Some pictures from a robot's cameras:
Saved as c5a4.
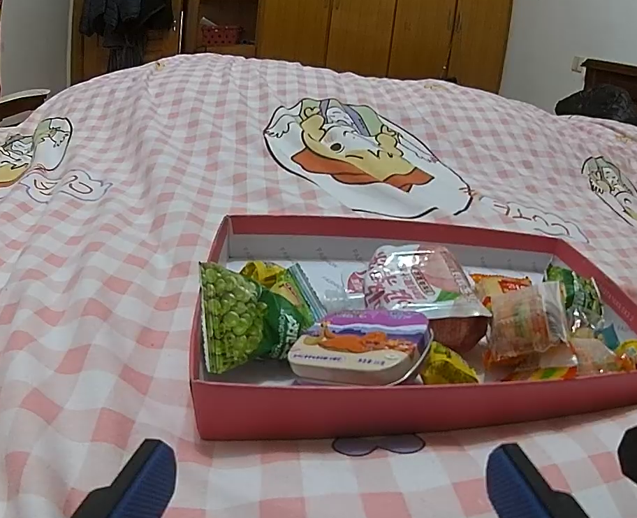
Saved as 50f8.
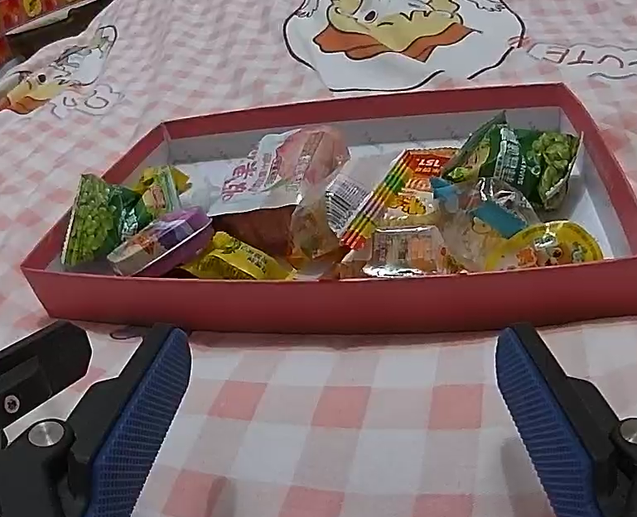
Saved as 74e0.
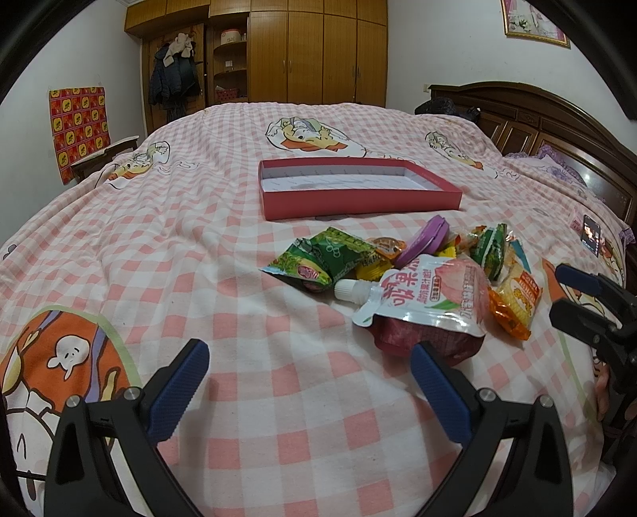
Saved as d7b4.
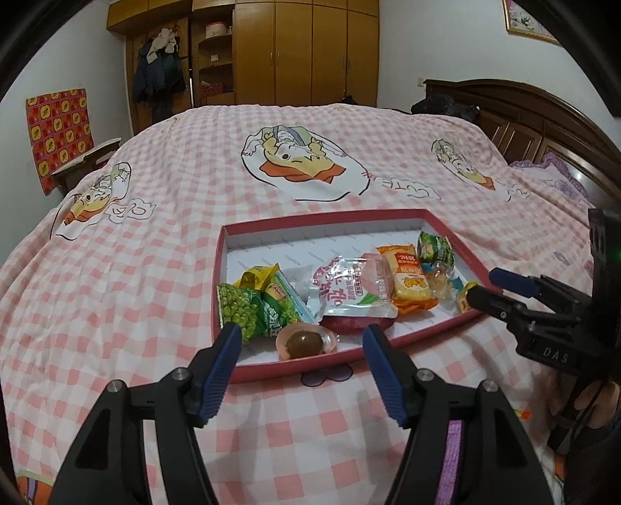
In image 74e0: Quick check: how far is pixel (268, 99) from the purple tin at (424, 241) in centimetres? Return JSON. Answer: {"estimate_cm": 275.0}
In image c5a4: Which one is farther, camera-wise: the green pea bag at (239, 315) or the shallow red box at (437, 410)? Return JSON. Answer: {"estimate": "green pea bag"}
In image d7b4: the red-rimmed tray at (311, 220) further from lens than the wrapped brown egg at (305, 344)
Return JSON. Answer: {"estimate": true}
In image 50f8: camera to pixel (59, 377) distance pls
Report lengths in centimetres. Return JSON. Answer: {"estimate_cm": 13.8}
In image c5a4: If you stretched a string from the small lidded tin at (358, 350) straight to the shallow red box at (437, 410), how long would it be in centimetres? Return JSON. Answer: {"estimate_cm": 4.2}
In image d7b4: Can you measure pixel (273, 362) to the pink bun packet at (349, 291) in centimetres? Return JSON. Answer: {"estimate_cm": 8.4}
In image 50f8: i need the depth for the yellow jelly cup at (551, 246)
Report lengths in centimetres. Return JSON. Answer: {"estimate_cm": 17.8}
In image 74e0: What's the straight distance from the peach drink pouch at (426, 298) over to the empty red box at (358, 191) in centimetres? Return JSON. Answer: {"estimate_cm": 17.4}
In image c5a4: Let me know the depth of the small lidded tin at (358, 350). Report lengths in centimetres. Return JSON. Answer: {"estimate_cm": 17.4}
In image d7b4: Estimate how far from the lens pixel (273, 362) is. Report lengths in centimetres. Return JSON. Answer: {"estimate_cm": 14.1}
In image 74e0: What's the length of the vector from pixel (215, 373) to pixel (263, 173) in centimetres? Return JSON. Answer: {"estimate_cm": 34.5}
